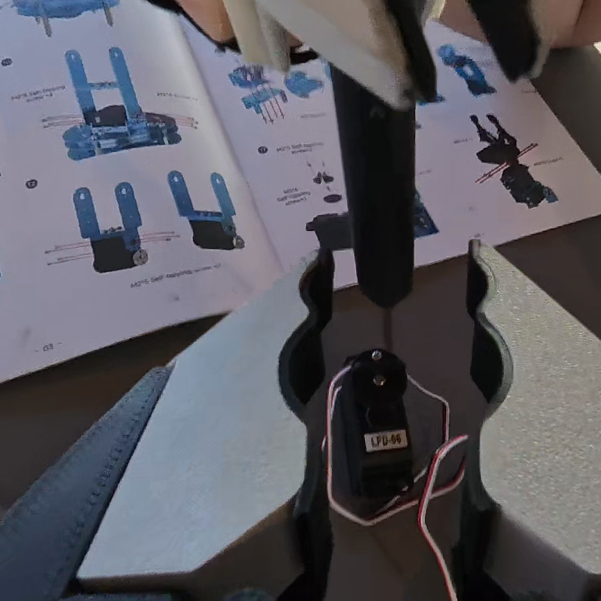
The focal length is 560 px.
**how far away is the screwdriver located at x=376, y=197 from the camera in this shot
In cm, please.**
12.4 centimetres

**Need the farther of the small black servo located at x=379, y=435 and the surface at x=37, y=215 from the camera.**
the surface at x=37, y=215

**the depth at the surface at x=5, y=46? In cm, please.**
33.5 centimetres

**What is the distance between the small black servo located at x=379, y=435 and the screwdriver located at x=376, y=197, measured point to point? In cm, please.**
10.3 centimetres

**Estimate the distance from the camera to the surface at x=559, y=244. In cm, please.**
29.2 centimetres

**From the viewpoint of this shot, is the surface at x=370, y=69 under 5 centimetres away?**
no

